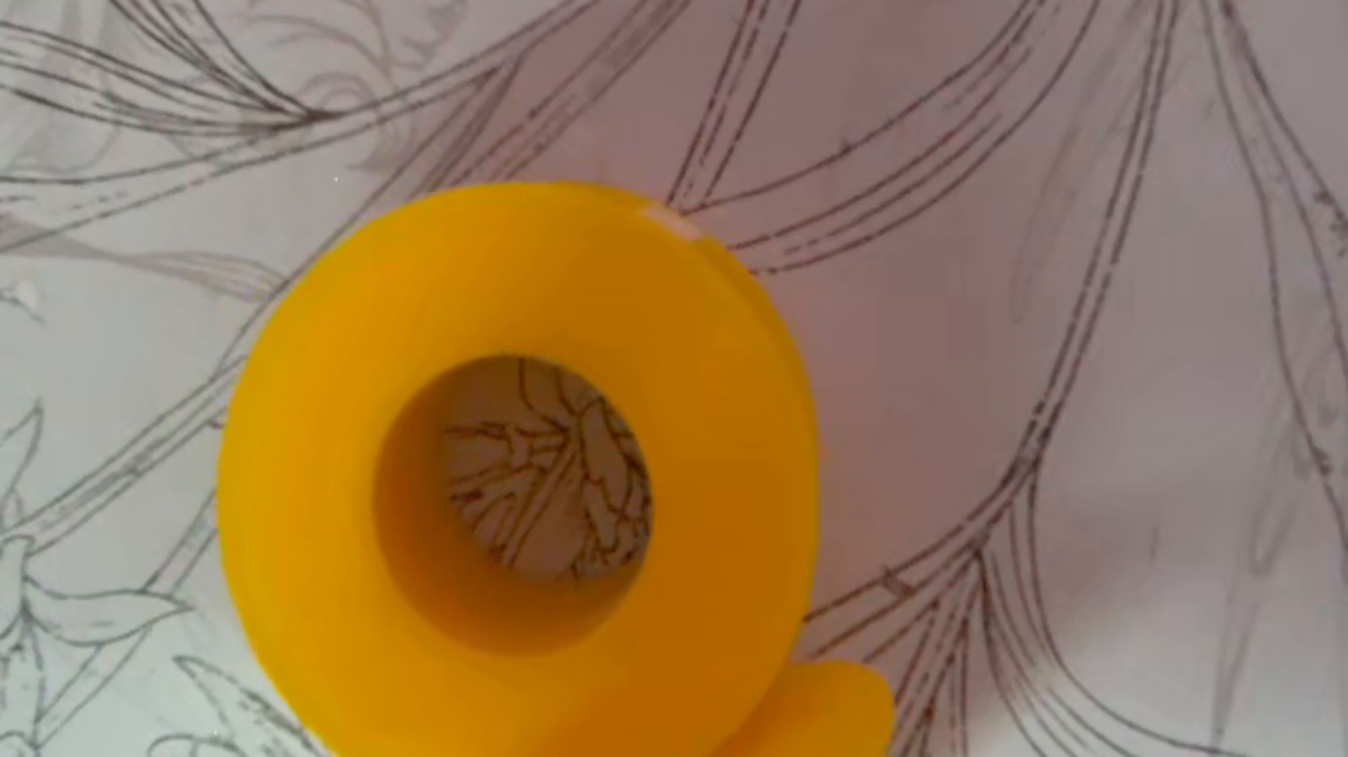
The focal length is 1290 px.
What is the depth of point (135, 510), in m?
0.154
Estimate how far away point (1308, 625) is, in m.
0.139
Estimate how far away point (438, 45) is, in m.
0.147
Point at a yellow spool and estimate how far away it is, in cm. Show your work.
Location: (516, 700)
Endpoints: (219, 504), (817, 504)
Size in the image = 817 - 219 = 598 px
Real size: about 5.8 cm
Depth = focal length * real size / size in the image = 1290 * 5.8 / 598 = 12.5 cm
